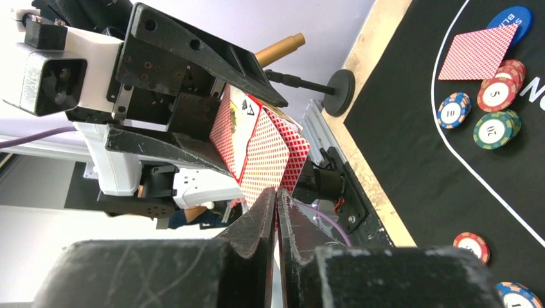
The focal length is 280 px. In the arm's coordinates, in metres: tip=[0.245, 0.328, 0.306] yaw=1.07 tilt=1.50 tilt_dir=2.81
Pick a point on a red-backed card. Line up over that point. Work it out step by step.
Red-backed card: at (477, 51)
Going straight down, the gripper lands: right of the image
Error right in the image ≈ 0.022 m (measured in the arm's xy plane; from this camera angle, the point appears left of the landing spot)
Error up in the image ≈ 0.242 m
Image right, in the arm's axes = (cos(yaw), sin(yaw)) = (cos(1.07), sin(1.07)) = (0.480, 0.877)
Image up, in the arm's axes = (-sin(yaw), cos(yaw)) = (-0.877, 0.480)
Move = error right · image right + error up · image up = 0.022 · (0.480, 0.877) + 0.242 · (-0.877, 0.480) = (-0.202, 0.135) m
Target = tip + move = (0.245, 0.328) + (-0.202, 0.135) = (0.043, 0.463) m
Length of the move = √((-0.202)² + 0.135²) = 0.243 m
Lined up before the move (within 0.02 m)? 0.243 ≥ 0.02, so no
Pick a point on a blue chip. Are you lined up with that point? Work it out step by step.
Blue chip: at (517, 14)
Going straight down, the gripper lands: right of the image
Error right in the image ≈ 0.071 m (measured in the arm's xy plane; from this camera angle, the point appears left of the landing spot)
Error up in the image ≈ 0.247 m
Image right, in the arm's axes = (cos(yaw), sin(yaw)) = (cos(1.07), sin(1.07)) = (0.480, 0.877)
Image up, in the arm's axes = (-sin(yaw), cos(yaw)) = (-0.877, 0.480)
Move = error right · image right + error up · image up = 0.071 · (0.480, 0.877) + 0.247 · (-0.877, 0.480) = (-0.183, 0.181) m
Target = tip + move = (0.245, 0.328) + (-0.183, 0.181) = (0.062, 0.509) m
Length of the move = √((-0.183)² + 0.181²) = 0.257 m
Lined up (within 0.02 m)? 0.257 ≥ 0.02, so no
